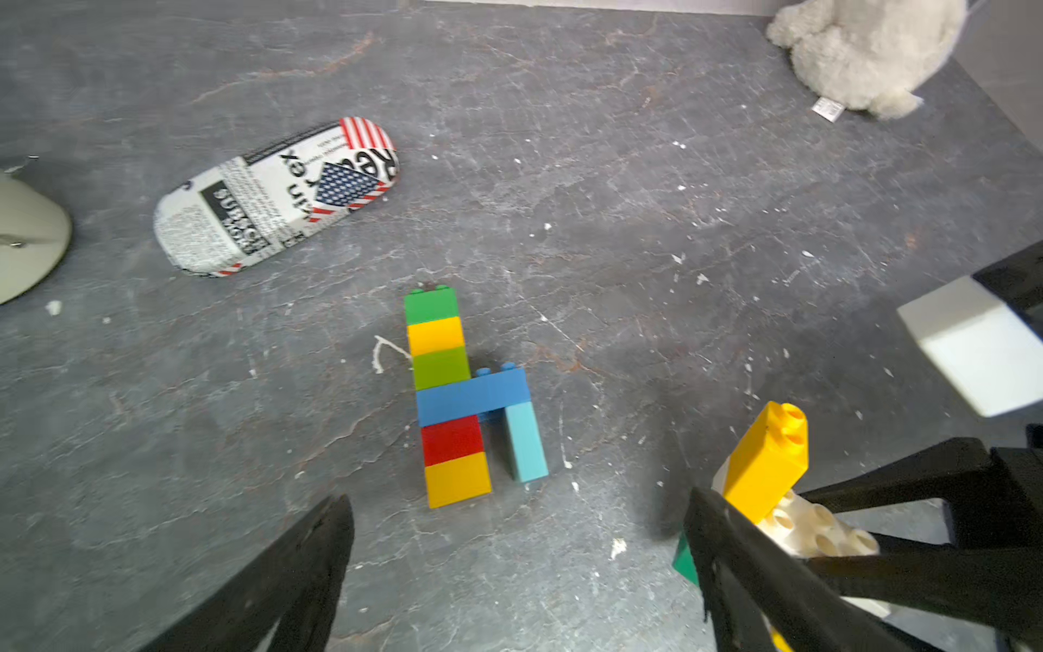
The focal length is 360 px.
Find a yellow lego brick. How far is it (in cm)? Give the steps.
Position in the image: (458, 478)
Opposite edges: (427, 488), (488, 471)
Size in pixels = √((488 - 427)² + (488 - 471)²) = 63 px
Physical size ≈ 3.2 cm
Distance = focal length · physical size / size in pixels = 360 · 3.2 / 63 = 18.3 cm
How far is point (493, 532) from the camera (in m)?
0.209
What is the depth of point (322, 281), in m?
0.258
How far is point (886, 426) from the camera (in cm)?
26.6
